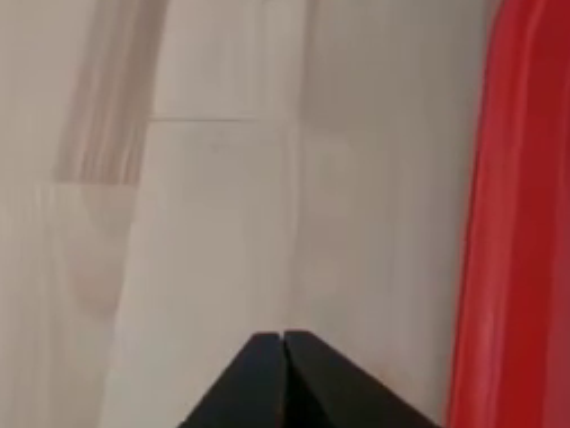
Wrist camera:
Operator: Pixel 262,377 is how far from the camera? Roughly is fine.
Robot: Around 9 cm
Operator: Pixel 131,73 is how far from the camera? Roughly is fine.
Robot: Around 22 cm
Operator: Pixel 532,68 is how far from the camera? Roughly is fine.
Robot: Around 19 cm
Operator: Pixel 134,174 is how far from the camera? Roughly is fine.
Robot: Around 21 cm
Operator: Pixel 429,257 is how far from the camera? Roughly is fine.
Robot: Around 19 cm
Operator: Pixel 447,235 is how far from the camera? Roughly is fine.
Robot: Around 19 cm
